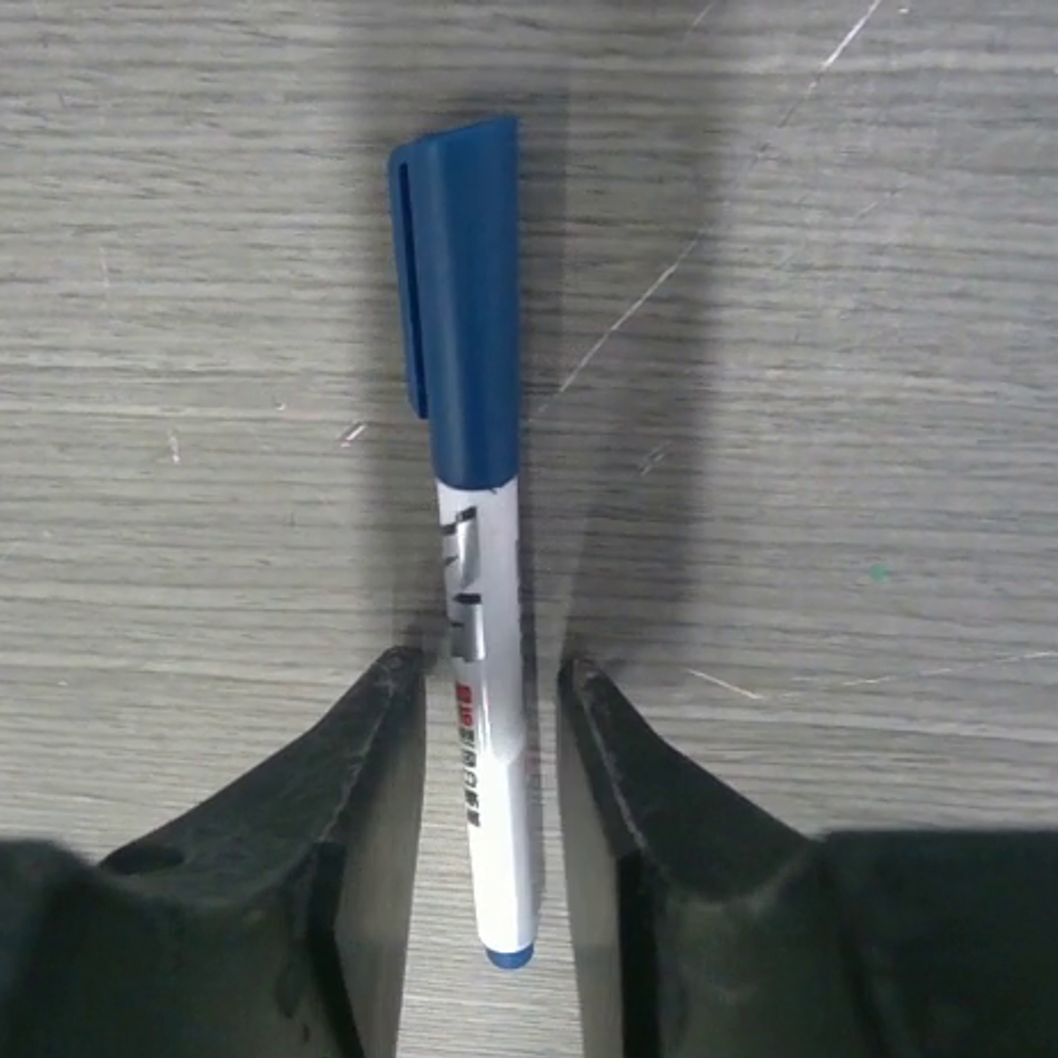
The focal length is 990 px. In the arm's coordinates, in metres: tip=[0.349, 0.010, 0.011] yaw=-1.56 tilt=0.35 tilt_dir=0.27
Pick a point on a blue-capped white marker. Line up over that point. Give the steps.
Blue-capped white marker: pixel (477, 550)
Spot straight below the gripper: (487, 682)
Offset right in the image ≈ 0.000 m
Offset up in the image ≈ 0.029 m
Image right, in the arm's axes = (cos(yaw), sin(yaw)) = (cos(-1.56), sin(-1.56)) = (0.011, -1.000)
Image up, in the arm's axes = (-sin(yaw), cos(yaw)) = (1.000, 0.011)
Move = offset right * image right + offset up * image up = 0.000 * (0.011, -1.000) + 0.029 * (1.000, 0.011) = (0.029, 0.000) m
New position = tip + move = (0.349, 0.010) + (0.029, 0.000) = (0.378, 0.010) m
Distance to move = sqrt(0.029^2 + 0.000^2) = 0.029 m
Already lined up (within 0.02 m)? 0.029 >= 0.02, so no
